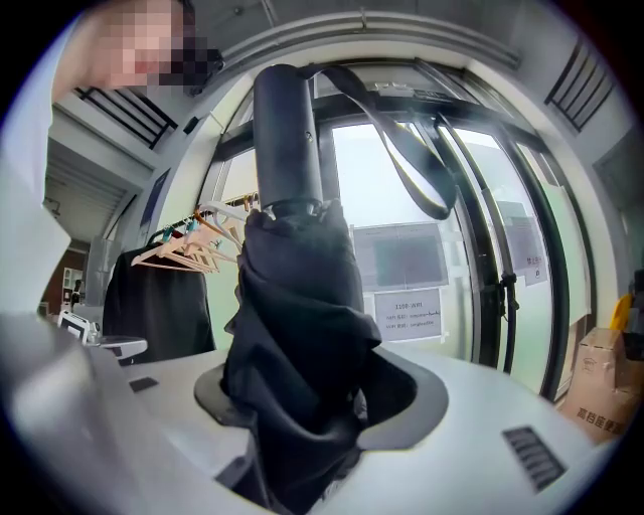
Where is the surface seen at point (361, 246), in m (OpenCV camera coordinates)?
(0.183, -0.063, 0.687)

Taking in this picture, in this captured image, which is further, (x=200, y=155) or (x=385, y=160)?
(x=200, y=155)

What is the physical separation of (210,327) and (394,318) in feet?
2.94

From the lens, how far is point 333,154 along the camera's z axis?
81.6cm

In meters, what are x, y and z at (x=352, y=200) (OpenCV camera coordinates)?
(0.158, -0.309, 0.745)

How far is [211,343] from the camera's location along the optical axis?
64.1 centimetres

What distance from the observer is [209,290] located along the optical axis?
796 mm

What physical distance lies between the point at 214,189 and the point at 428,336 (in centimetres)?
175.3

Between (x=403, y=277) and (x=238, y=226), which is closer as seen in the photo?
(x=238, y=226)

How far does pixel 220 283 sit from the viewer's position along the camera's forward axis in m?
0.82

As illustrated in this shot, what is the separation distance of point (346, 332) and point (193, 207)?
1366 mm

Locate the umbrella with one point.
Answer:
[292,333]

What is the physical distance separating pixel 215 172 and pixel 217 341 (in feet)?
4.40

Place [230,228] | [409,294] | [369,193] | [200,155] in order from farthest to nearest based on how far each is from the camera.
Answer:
[200,155] → [369,193] → [409,294] → [230,228]

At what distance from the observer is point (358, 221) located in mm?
716

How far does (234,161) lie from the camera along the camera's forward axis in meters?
1.15

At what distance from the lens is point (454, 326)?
523 millimetres

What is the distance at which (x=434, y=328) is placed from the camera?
0.55 m
